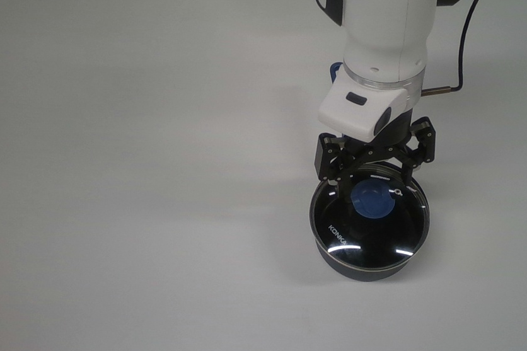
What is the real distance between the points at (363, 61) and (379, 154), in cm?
16.3
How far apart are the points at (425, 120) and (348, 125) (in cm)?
16.7
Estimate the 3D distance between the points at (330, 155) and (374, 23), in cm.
20.1
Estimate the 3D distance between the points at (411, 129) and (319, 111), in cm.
15.8
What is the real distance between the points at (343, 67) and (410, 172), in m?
0.203
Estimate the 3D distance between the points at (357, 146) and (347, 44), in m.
0.142
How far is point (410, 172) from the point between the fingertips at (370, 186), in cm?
5.7
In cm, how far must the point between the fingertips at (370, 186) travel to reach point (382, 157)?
6.8
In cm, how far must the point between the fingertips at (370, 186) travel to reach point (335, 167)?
6.9
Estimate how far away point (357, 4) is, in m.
0.510
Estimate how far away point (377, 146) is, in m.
0.641
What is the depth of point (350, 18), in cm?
52.9
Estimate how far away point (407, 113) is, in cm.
61.9
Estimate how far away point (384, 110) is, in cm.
56.1
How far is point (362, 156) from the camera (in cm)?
67.4
